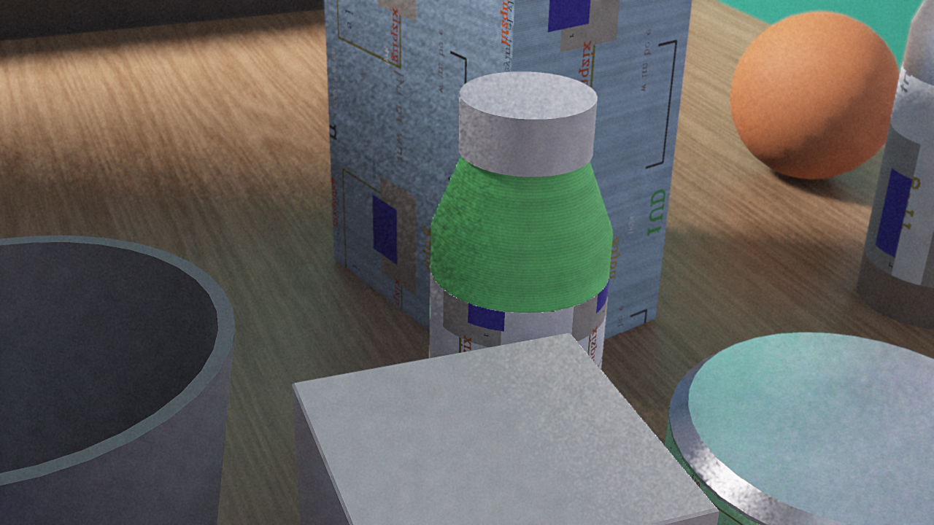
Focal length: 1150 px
[request] How far away from the viewer does the ball located at column 814, row 95 sit? Tell me briefly.
[reply] It's roughly 0.434 m from the lens.
[request] Depth reading at the surface at column 590, row 445? Tell me briefly.
[reply] I'd estimate 0.214 m.
[request] camera distance: the surface at column 499, row 154 less than the surface at column 93, row 520? (yes/no)
[reply] No
[request] Determine the additional camera distance of the surface at column 249, row 480 over the surface at column 501, row 507. Tell me briefly.
[reply] Around 0.100 m, I think.
